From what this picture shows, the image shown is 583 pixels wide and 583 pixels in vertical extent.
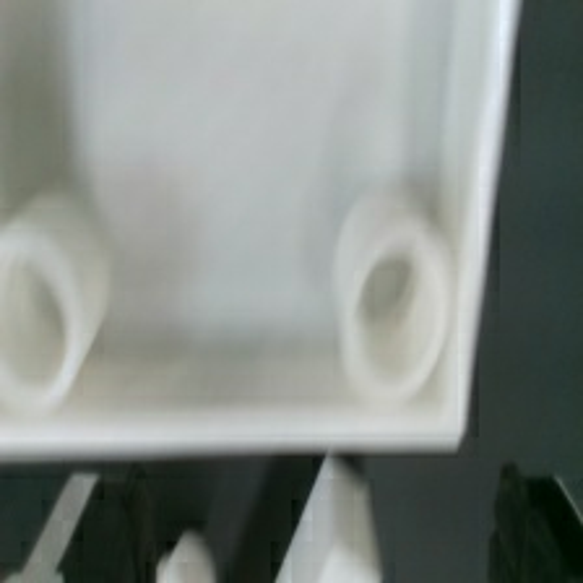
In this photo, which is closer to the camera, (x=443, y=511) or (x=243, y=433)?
(x=243, y=433)

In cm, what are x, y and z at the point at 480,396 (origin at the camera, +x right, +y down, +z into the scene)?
(7.6, 2.5, 16.9)

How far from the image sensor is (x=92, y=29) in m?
0.134

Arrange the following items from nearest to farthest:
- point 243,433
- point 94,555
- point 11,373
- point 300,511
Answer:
point 94,555 < point 11,373 < point 243,433 < point 300,511

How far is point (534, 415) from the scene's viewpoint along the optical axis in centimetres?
17.2

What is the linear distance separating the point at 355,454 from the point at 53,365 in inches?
4.49

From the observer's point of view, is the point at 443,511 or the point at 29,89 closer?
the point at 29,89

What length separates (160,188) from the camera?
0.478ft

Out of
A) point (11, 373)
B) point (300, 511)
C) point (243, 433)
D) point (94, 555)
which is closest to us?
point (94, 555)

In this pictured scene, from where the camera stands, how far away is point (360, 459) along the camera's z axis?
0.174m

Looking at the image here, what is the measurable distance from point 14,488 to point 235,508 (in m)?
0.092

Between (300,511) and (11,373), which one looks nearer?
(11,373)

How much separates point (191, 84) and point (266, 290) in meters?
0.049

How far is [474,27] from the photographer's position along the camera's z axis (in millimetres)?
136

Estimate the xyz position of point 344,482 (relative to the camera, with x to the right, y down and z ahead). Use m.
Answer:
(0.021, 0.046, 0.172)

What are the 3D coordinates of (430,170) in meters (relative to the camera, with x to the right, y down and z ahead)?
(0.048, -0.024, 0.148)

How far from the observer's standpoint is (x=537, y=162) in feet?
0.488

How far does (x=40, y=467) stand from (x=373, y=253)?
143mm

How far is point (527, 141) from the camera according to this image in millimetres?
147

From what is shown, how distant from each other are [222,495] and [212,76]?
98 mm

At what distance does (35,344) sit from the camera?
139 mm

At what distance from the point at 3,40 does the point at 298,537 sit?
0.493ft

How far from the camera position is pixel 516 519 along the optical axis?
7.6 cm
